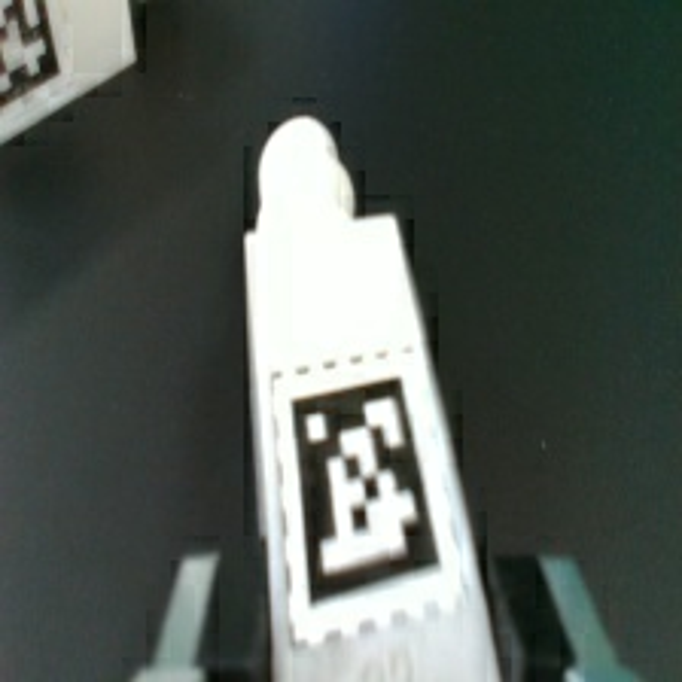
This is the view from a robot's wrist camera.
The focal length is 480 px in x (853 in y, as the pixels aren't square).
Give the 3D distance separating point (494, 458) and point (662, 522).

4.1 cm.

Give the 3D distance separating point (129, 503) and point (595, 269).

13.0 cm.

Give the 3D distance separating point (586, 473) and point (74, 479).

11.5 cm.

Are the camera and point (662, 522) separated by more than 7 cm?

Yes.

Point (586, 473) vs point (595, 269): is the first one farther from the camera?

No.

